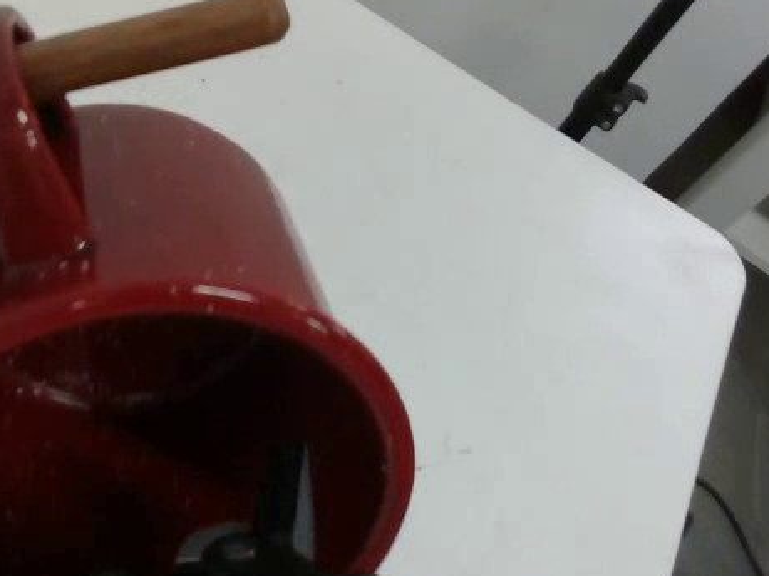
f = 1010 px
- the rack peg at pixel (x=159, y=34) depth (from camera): 169 mm
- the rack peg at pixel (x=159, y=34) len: 45 mm
